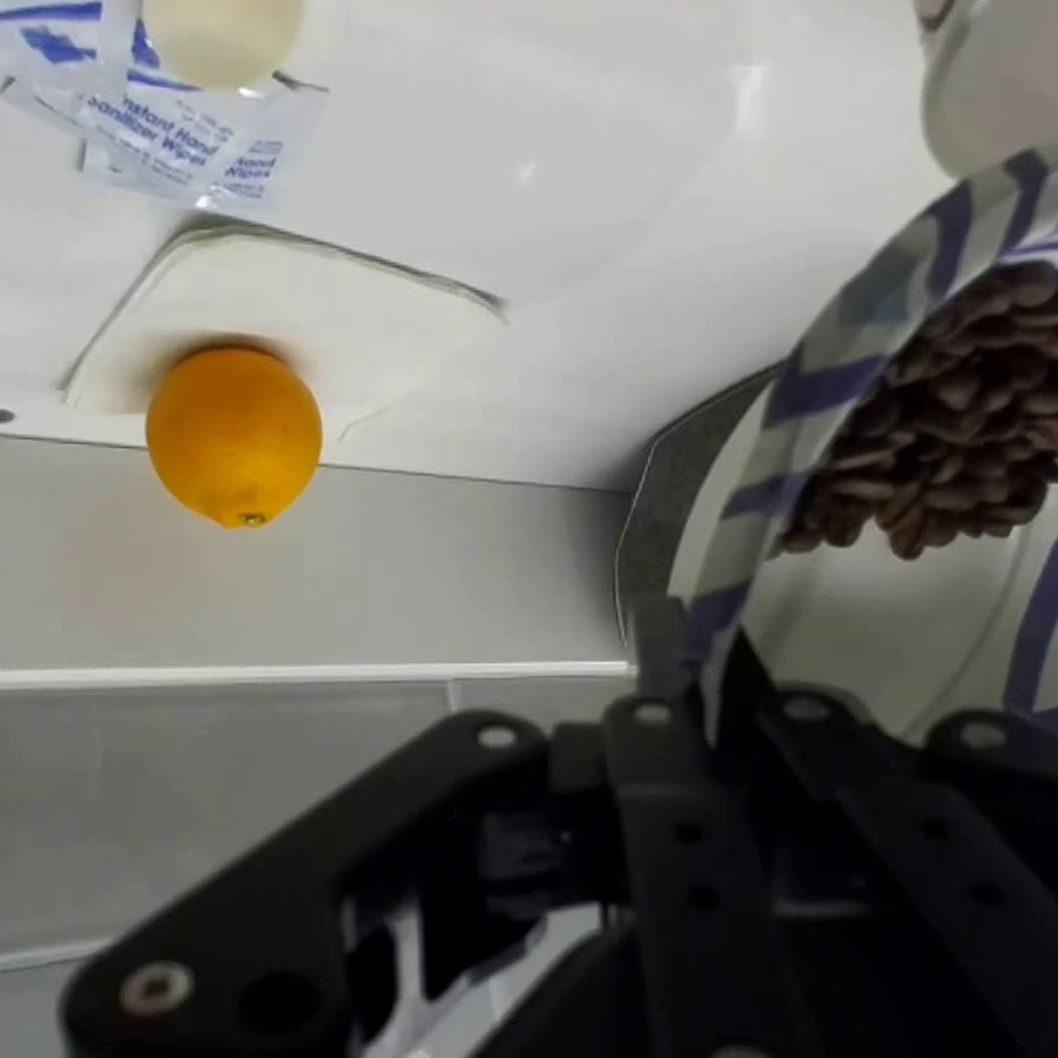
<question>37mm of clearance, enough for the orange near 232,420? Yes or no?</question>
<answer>no</answer>
